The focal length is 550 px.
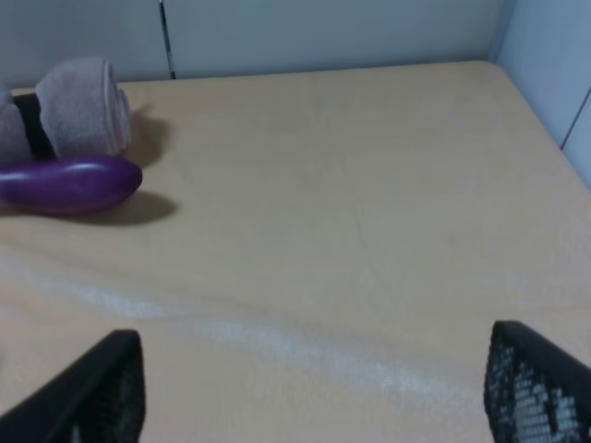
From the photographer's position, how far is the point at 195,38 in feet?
2.211

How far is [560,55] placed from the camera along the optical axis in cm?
60.1

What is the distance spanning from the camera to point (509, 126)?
24.06 inches

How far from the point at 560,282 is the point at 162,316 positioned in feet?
1.073

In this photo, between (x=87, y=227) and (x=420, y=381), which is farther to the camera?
(x=87, y=227)

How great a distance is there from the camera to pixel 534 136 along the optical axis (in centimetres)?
60.0

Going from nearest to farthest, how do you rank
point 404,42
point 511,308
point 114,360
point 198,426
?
point 114,360 → point 198,426 → point 511,308 → point 404,42

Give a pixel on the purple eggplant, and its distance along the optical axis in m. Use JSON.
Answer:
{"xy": [69, 183], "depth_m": 0.481}

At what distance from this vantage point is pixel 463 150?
1.921 feet

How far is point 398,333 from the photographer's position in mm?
434

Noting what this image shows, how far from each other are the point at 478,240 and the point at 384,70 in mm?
290

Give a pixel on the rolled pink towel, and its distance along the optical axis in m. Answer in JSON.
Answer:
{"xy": [83, 106], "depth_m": 0.519}

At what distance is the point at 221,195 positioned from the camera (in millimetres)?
546

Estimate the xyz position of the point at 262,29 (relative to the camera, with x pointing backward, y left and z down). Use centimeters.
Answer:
(-67.4, 3.7, -23.6)

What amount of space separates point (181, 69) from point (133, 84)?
6.2cm

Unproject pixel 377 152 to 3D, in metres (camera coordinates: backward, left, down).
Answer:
(-0.586, -0.088, -0.076)

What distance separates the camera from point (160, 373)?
0.415 metres

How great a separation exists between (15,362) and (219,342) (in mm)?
154

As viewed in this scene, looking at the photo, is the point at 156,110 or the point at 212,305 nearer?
the point at 212,305
